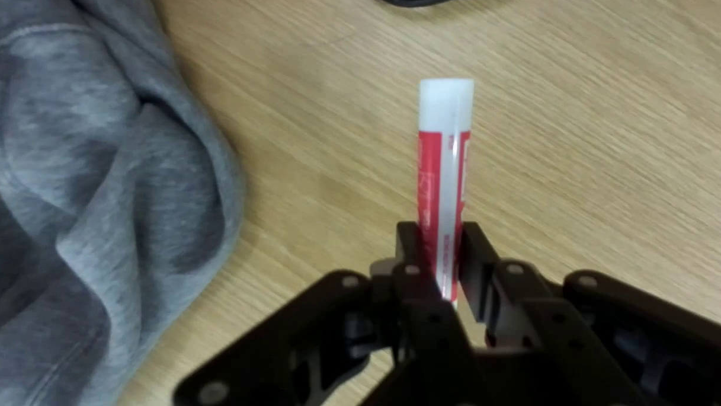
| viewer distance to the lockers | not in frame |
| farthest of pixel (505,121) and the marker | pixel (505,121) |
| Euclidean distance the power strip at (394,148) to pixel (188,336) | no power strip in view |
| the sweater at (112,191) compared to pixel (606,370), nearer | pixel (606,370) |
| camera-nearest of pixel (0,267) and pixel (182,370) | pixel (0,267) |
